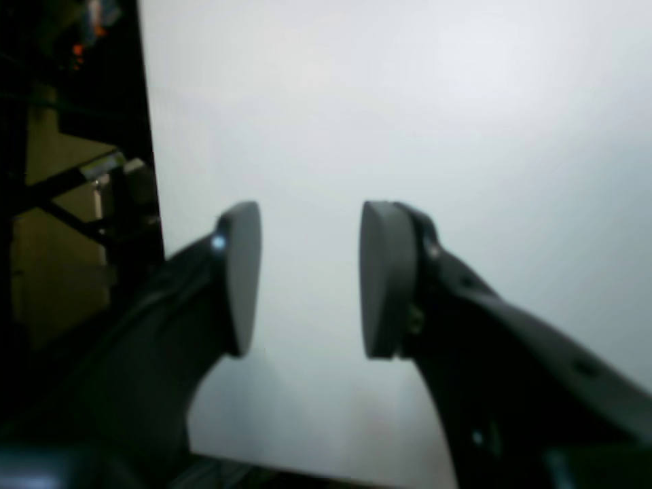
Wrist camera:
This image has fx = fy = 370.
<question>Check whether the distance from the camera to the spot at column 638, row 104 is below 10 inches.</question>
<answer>yes</answer>
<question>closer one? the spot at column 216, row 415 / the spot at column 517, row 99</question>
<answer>the spot at column 517, row 99</answer>
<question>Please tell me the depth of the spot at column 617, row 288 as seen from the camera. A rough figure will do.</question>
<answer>roughly 7 inches</answer>
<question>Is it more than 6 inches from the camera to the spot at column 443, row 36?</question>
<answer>yes</answer>
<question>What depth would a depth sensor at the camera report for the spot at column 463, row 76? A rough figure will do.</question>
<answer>roughly 8 inches</answer>
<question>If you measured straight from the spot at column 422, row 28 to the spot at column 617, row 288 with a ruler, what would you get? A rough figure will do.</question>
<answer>roughly 7 inches</answer>
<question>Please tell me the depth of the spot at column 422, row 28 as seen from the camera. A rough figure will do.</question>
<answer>roughly 9 inches</answer>
